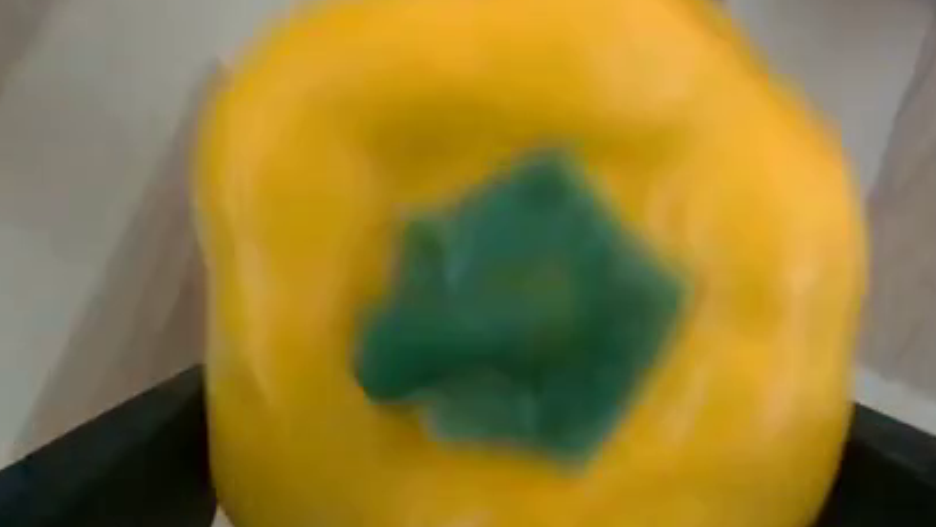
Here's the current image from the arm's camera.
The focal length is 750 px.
Q1. Determine how far the end effector tips are from the yellow pepper at (530, 205). Give it in m. A rough figure will do.
A1. I estimate 0.05 m.

